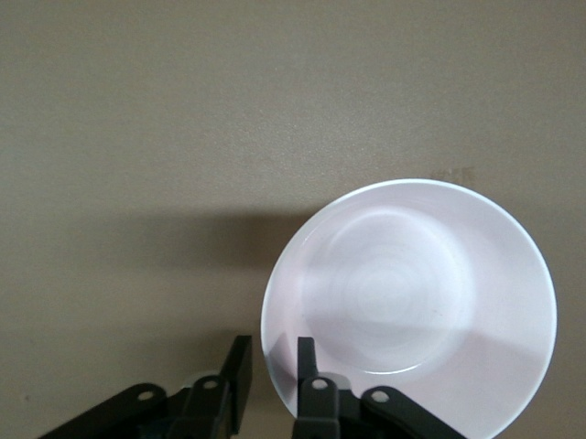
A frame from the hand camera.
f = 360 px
Teleop check: in the wrist view, should I jog up or down to line up with the pink bowl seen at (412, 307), and how far? I need it in centimeters. Reply in plain English.
Looks like 1.6 cm up.

what sideways move puts the gripper in line with the pink bowl? I need it in centimeters. Reply in plain English.
Best guess: 7.2 cm to the right.

How far in the gripper's pointing direction does the pink bowl lie beyond the fingertips? I need it in centimeters. Reply in plain English.
Approx. 2.3 cm.

